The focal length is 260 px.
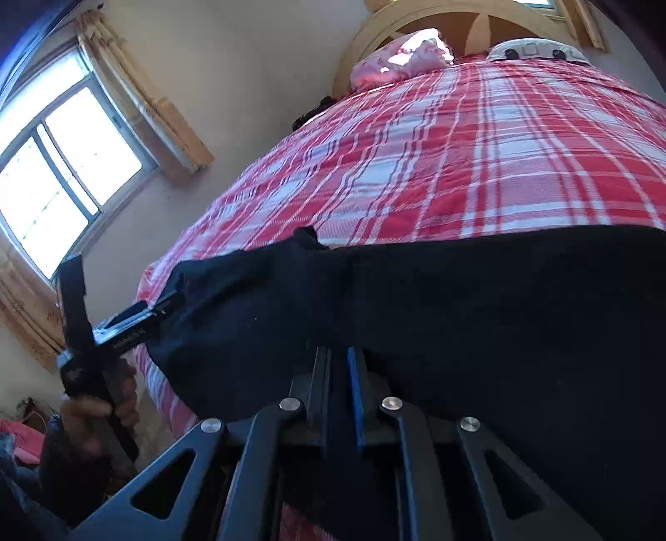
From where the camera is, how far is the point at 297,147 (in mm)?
589

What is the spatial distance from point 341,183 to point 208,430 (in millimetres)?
294

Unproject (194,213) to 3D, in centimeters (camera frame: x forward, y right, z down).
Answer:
(136.9, -88.0, -45.2)

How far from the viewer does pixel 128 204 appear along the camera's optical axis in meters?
1.047

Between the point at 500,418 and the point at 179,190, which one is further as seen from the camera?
the point at 179,190

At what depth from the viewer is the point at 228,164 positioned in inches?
58.24

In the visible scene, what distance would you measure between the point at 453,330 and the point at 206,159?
163.3 centimetres

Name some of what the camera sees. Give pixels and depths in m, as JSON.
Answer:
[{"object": "pants", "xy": [458, 299], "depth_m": 0.110}]

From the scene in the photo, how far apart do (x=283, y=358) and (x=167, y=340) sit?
17.1cm

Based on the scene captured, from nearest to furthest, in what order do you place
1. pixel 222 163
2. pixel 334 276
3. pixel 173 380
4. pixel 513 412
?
1. pixel 513 412
2. pixel 334 276
3. pixel 173 380
4. pixel 222 163

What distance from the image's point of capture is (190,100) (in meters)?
1.161

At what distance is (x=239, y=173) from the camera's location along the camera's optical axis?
5.089 ft

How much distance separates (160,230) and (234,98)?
1112 millimetres

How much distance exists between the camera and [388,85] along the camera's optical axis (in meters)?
0.879

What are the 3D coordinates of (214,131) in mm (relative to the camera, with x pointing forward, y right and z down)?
(1354, -820, -1045)

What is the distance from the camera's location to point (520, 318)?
0.089m

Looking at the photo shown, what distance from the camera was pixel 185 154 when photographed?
3.617 feet

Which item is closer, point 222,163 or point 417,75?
point 417,75
